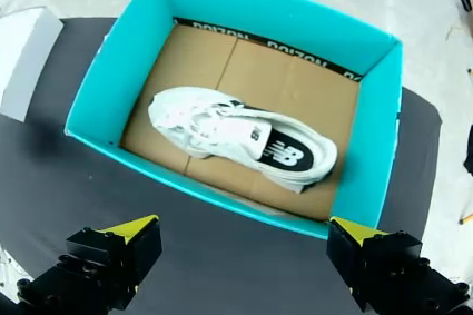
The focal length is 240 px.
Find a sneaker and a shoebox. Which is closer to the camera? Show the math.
Sneaker: pixel (205, 122), depth ≈ 31.2 cm
Shoebox: pixel (282, 52), depth ≈ 42.0 cm
Comparison: 31.2 < 42.0
Closer: sneaker
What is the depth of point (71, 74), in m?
0.43
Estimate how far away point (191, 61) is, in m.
0.42
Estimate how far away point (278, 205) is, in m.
0.37
